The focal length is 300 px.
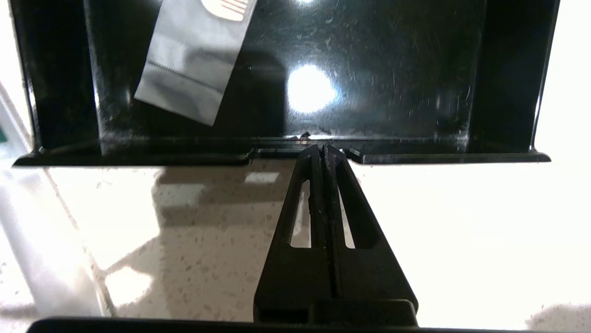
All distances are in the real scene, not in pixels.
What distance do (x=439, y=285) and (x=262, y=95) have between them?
6.28 inches

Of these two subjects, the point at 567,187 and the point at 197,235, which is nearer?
the point at 197,235

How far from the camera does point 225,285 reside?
174 mm

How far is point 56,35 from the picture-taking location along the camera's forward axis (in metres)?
0.12

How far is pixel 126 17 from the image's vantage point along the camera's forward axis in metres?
0.14

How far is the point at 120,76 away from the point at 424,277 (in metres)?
0.20

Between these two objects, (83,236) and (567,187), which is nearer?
(83,236)

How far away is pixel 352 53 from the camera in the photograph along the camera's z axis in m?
0.15

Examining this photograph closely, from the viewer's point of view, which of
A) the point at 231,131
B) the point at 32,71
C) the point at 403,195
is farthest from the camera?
the point at 403,195

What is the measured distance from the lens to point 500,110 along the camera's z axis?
146 millimetres

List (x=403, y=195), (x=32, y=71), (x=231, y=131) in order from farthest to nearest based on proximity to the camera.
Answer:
(x=403, y=195), (x=231, y=131), (x=32, y=71)

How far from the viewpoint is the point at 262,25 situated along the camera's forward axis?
0.471ft

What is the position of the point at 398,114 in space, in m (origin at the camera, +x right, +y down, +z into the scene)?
(0.054, -0.029, 0.160)

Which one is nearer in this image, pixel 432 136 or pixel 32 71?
pixel 32 71

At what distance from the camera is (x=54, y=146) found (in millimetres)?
118

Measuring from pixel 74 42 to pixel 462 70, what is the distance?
185 mm

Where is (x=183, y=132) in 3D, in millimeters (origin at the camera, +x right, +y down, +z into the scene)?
(-57, -18, 151)

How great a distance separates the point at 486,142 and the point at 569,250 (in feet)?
0.37

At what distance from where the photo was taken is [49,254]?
151mm

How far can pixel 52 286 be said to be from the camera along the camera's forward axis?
6.06 inches

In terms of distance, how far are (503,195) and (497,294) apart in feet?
0.22

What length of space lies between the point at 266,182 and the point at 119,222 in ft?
0.27

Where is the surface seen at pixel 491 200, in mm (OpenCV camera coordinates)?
(121, 20, 185)
